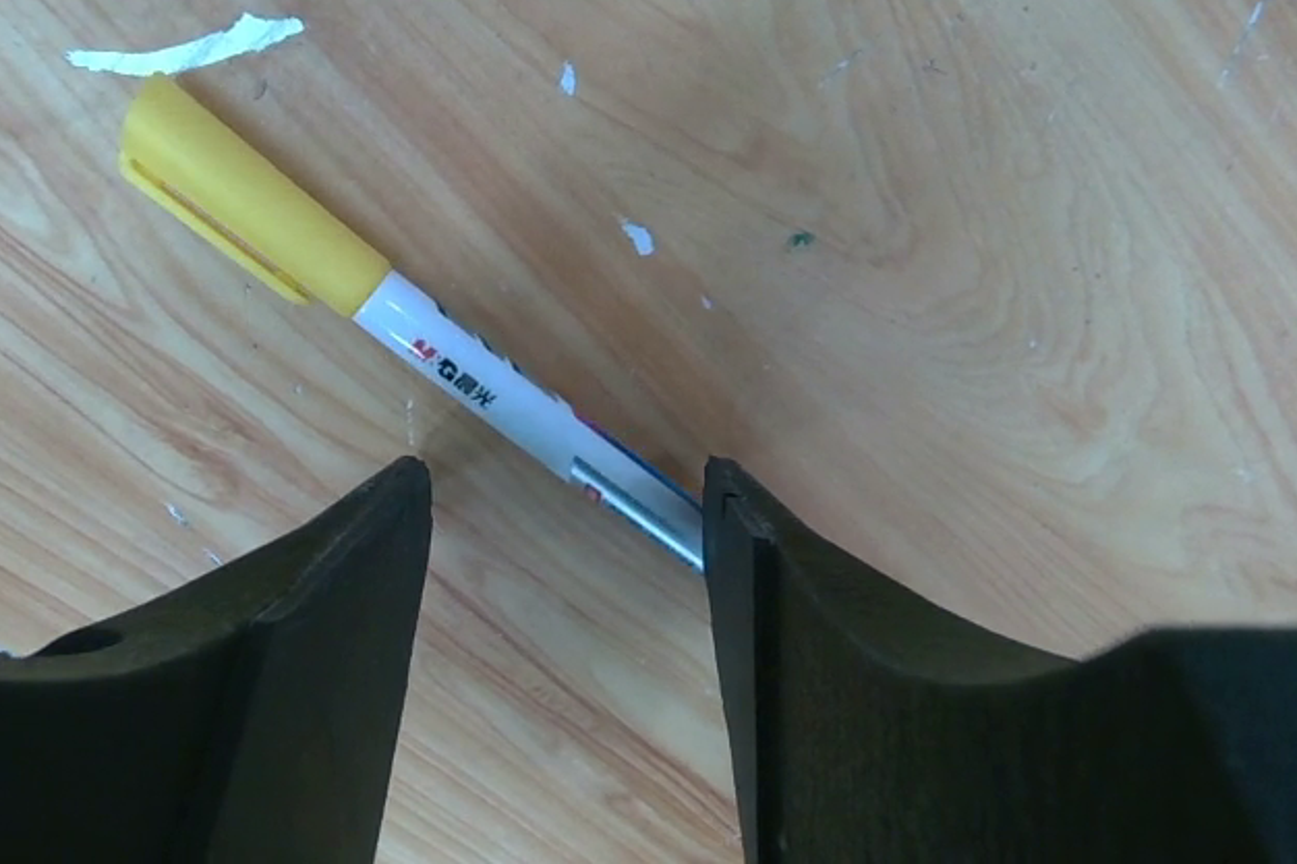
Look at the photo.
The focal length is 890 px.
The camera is 0.138 metres above the table.
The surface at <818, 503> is 0.000 metres above the table.
